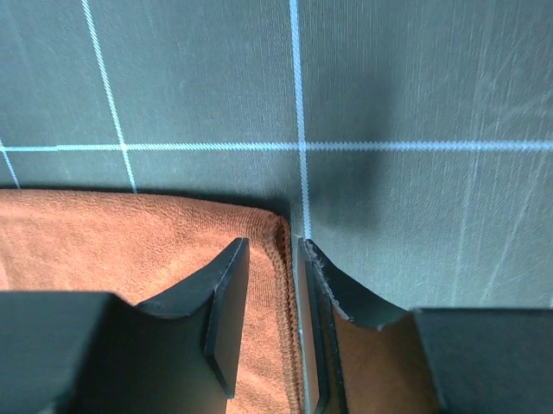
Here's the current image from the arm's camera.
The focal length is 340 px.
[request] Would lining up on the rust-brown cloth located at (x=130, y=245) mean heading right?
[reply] No.
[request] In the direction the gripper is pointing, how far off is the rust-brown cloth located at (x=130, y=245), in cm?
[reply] 3.2 cm along the approach axis.
